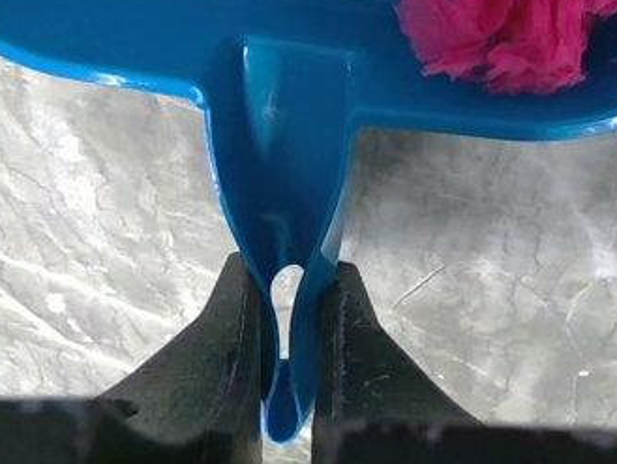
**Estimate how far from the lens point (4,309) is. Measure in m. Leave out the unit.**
0.204

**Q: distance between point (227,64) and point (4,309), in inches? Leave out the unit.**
5.2

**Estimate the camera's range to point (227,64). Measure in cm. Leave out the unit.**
10.1

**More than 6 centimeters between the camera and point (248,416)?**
yes

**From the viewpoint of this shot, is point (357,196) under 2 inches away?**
no

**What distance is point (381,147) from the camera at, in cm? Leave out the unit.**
13.9

